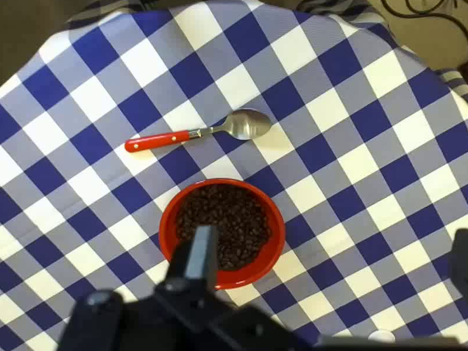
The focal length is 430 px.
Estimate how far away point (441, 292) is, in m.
0.665
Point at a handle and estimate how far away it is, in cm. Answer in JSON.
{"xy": [155, 141], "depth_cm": 55.1}
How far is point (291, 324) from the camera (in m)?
0.688
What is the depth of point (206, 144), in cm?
56.5
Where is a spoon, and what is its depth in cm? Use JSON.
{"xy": [247, 123], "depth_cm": 53.4}
